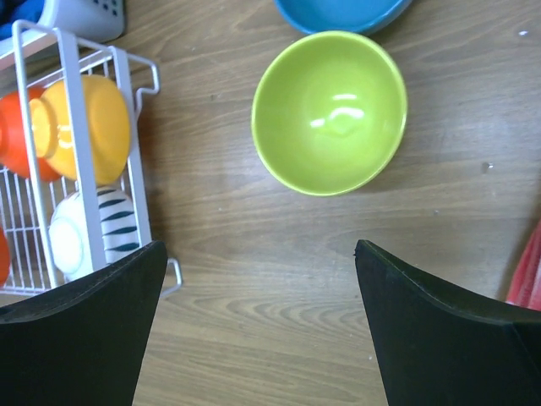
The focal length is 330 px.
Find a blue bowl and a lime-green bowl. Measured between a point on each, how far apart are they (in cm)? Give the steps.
Blue bowl: pixel (319, 20), depth ~ 26.8 cm
Lime-green bowl: pixel (330, 110), depth ~ 26.4 cm
Offset in the image plane ~ 7.5 cm
Depth offset = 26.8 - 26.4 = 0.4 cm
Total distance = sqrt(offset in the image plane**2 + depth offset**2) = sqrt(7.5**2 + 0.4**2) = 7.5 cm
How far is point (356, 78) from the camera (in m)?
0.24
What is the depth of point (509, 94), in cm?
22.5
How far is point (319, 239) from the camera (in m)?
0.30
